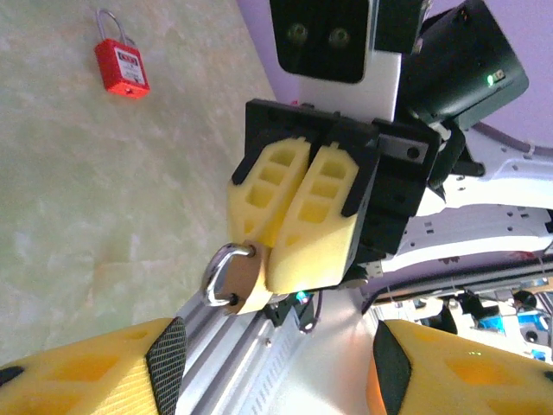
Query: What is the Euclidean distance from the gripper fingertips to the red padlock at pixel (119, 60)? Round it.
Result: 31 cm
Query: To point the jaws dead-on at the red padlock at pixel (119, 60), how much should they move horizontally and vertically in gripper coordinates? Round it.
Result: 15 cm to the left, then 4 cm up
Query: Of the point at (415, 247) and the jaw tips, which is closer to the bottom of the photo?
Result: the jaw tips
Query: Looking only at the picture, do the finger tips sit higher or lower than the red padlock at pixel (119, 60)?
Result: lower
